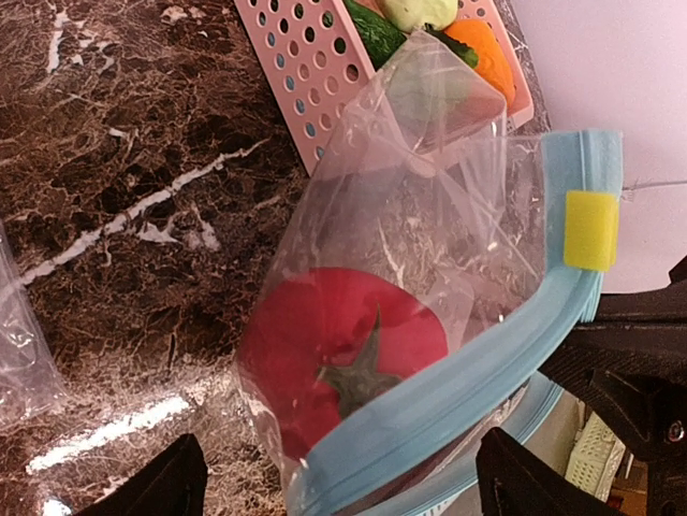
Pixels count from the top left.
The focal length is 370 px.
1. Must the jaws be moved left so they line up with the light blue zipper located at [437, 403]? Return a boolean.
False
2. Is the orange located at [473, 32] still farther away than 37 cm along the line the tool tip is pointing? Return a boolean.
False
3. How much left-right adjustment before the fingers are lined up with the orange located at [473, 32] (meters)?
Right by 0.097 m
